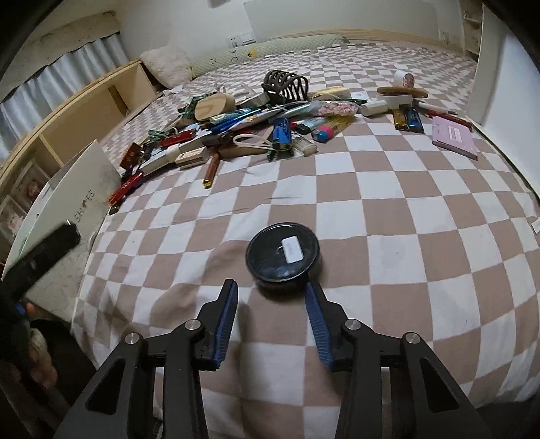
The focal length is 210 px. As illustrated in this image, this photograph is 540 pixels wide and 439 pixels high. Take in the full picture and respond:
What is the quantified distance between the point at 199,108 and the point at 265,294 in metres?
0.356

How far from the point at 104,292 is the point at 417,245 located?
0.308 m

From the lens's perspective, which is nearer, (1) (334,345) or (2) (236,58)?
(1) (334,345)

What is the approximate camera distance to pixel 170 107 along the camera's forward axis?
624 mm

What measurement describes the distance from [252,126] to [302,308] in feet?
0.824

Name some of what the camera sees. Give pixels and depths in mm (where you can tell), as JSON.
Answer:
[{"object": "shoe box", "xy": [78, 196]}, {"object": "black round tin", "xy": [282, 252], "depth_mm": 127}, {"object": "pink notebook", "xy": [454, 137]}]

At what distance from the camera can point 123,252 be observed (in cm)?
21.0

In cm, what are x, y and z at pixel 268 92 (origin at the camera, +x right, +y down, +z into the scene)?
(-0.6, -23.1, 28.7)

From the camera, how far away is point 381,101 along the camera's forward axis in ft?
0.773

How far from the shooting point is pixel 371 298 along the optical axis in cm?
11.0

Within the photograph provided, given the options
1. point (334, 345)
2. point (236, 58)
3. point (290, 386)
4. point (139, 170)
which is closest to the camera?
point (334, 345)

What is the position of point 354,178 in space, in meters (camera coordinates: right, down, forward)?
(0.076, -0.050, 0.178)

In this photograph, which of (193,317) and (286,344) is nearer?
(286,344)

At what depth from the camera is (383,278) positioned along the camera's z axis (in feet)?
0.379

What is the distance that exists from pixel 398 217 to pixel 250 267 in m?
0.115

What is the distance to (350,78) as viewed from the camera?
1.214 feet

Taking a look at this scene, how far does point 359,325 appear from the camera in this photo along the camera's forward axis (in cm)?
7.4

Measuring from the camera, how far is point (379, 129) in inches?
8.69
